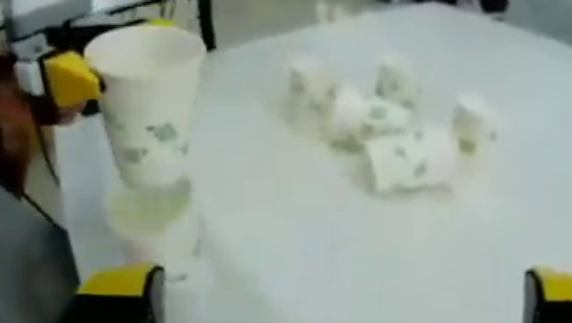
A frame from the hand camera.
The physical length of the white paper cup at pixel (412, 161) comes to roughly 8.6 cm.
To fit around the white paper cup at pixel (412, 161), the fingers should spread 5.4 cm.
